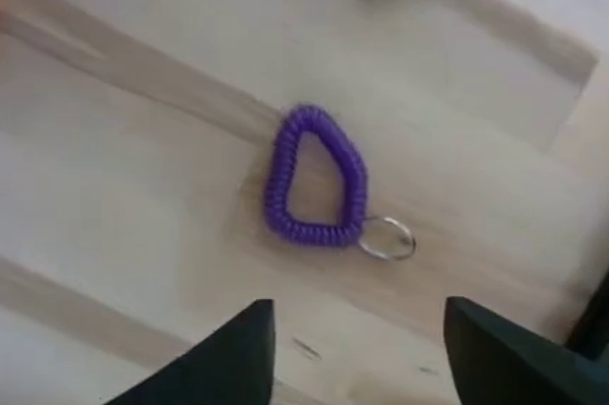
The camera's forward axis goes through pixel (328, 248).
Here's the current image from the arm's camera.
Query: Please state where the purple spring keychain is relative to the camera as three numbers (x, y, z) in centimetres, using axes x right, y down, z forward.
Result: (-0.4, -2.5, 18.2)
